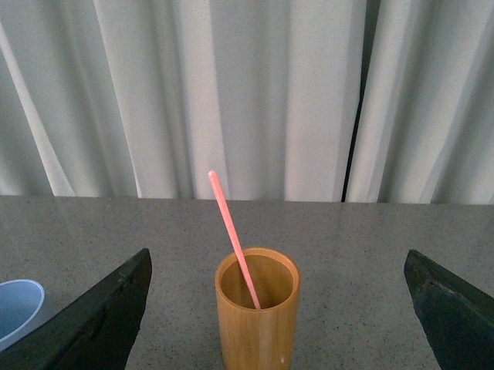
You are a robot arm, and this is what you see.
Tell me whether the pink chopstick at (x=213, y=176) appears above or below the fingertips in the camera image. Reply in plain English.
The pink chopstick at (x=213, y=176) appears above the fingertips in the camera image.
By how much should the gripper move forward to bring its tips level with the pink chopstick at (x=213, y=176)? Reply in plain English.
Along the tool axis, the pink chopstick at (x=213, y=176) sits beyond the tool tip by 186 mm.
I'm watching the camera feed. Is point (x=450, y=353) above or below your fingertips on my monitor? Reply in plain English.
In the photo, point (x=450, y=353) is below the fingertips.
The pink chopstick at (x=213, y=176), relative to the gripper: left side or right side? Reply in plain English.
The side of the gripper that the pink chopstick at (x=213, y=176) is on is the left.
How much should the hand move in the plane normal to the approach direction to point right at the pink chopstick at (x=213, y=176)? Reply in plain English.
Aligning the claw with the pink chopstick at (x=213, y=176) in the tool frame takes 41 mm left and 68 mm down.
